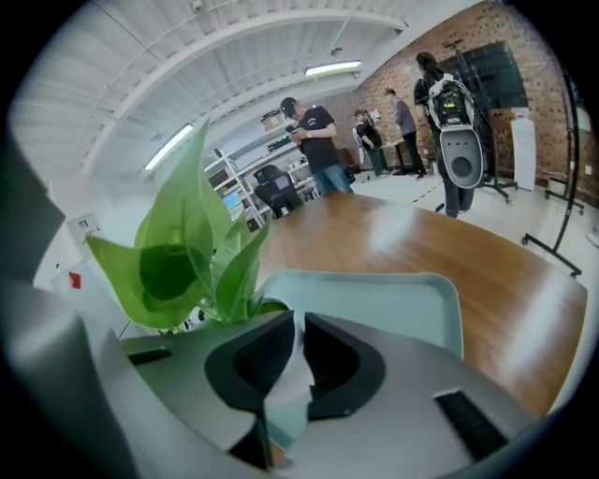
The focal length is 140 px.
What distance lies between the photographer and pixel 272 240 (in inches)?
22.32

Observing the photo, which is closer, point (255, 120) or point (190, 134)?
point (190, 134)

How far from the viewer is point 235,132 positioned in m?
2.636

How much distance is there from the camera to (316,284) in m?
0.258

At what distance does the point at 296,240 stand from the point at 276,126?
2702 mm

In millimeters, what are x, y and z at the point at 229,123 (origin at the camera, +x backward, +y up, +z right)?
(-2365, 2472, -1498)

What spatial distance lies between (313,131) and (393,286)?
4.652ft

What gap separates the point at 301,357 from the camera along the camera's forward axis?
0.154 metres

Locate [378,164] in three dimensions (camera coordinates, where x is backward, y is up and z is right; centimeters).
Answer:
(-289.6, 178.3, 189.5)

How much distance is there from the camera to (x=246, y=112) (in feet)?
7.674

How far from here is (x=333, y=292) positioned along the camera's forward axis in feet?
0.738

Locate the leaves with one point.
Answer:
(178, 262)

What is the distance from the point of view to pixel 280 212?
1701 mm

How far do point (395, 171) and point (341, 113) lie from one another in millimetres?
2398

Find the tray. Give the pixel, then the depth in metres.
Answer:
[393,299], 0.163 metres

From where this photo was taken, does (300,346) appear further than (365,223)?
No

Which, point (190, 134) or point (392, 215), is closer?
point (392, 215)

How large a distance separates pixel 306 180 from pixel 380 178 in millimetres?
2033

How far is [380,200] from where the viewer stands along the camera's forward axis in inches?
16.88
